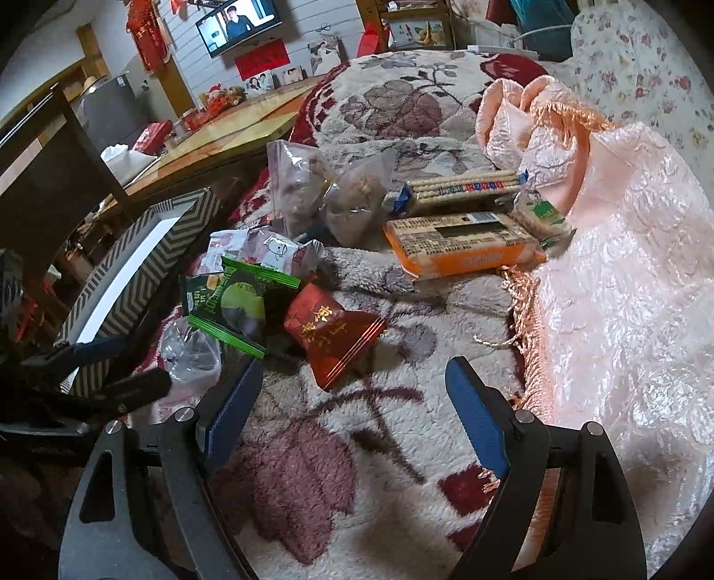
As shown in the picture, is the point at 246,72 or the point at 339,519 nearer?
the point at 339,519

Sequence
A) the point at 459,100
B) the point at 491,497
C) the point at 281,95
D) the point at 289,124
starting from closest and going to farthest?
the point at 491,497
the point at 459,100
the point at 289,124
the point at 281,95

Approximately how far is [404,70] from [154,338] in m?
0.57

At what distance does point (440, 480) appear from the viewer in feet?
0.38

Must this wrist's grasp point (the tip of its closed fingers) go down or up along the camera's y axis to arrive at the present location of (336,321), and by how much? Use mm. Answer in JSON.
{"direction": "up", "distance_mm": 20}

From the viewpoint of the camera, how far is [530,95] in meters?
0.20

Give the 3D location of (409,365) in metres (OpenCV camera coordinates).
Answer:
(0.034, 0.045, 0.162)

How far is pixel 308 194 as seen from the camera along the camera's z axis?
0.20 m

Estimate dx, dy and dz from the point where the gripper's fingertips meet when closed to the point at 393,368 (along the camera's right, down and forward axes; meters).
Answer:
(0.023, 0.010, 0.033)

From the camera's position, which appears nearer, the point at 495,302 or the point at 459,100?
the point at 495,302

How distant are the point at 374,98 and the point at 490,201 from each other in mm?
318

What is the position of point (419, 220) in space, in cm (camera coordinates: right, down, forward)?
(5.0, -5.4, 20.2)

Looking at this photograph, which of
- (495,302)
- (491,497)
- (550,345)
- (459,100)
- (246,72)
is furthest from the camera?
(246,72)

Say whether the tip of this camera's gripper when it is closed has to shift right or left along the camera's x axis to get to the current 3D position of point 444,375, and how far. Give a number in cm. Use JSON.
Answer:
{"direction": "right", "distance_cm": 5.3}

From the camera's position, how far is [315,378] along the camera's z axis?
0.549 ft

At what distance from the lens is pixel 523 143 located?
21.8cm

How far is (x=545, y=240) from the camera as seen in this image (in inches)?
6.82

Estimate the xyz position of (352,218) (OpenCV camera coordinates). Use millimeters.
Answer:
(-1, -56, 205)

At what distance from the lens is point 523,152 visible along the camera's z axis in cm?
21.9

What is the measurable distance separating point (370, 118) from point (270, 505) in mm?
500

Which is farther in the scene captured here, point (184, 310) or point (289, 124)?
point (289, 124)

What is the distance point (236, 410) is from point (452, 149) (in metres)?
0.37

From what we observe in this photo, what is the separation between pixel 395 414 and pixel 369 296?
8.6cm

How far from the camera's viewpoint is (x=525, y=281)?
170mm

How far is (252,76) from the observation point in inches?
62.69

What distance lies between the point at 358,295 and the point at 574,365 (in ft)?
0.52

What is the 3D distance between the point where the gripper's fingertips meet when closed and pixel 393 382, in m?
0.04
